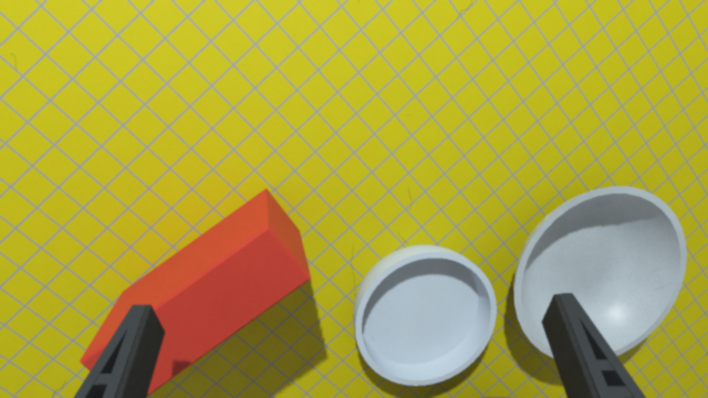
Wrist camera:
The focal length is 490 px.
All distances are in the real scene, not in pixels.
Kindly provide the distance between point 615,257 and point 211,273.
18.5 cm
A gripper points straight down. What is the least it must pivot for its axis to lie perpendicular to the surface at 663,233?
61 deg
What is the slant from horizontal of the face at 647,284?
53 deg
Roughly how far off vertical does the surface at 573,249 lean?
90 deg
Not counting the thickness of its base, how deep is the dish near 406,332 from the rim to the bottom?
1.1 cm
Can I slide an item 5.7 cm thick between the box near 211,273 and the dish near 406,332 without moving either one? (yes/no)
No
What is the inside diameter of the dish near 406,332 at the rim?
5.7 cm
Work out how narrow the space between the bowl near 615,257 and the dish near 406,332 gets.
0.7 cm
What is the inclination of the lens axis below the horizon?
72 deg
